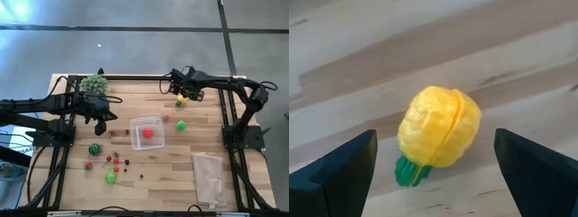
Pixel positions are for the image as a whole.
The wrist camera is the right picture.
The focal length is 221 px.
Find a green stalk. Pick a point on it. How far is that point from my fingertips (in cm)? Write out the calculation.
Where the fingertips would meet: pixel (438, 139), depth ~ 10.9 cm
Green stalk: pixel (407, 171), depth ~ 15.1 cm
Ahead = object depth - fingertip depth = 15.1 - 10.9 = 4.2 cm
Right of the fingertips ~ -1.7 cm
Down from the fingertips ~ 2.9 cm
Straight-line distance = sqrt(ahead**2 + right**2 + down**2) = sqrt(4.2**2 + (-1.7)**2 + 2.9**2) = 5.4 cm
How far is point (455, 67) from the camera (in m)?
0.171
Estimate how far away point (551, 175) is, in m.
0.067
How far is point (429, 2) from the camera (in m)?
0.169
